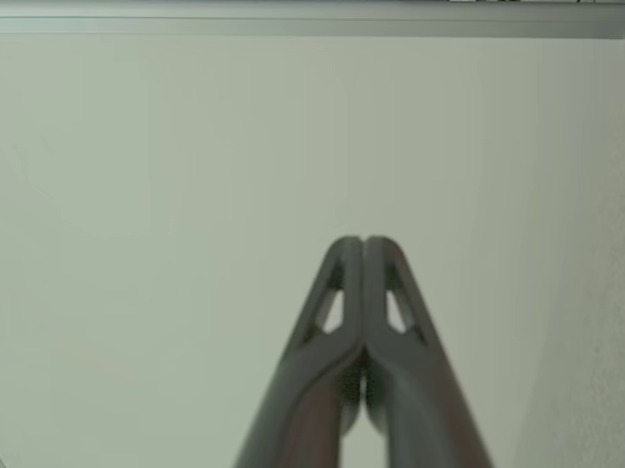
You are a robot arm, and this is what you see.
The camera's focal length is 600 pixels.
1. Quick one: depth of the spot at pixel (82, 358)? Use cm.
I'd say 107.0cm.
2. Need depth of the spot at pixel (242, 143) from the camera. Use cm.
76.8cm, roughly.
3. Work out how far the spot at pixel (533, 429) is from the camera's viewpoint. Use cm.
The spot at pixel (533, 429) sits about 52.4cm away.
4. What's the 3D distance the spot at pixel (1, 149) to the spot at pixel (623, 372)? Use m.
It comes to 0.791m.
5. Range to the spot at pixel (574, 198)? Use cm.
Depth: 74.1cm.
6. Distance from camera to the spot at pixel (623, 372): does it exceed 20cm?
Yes
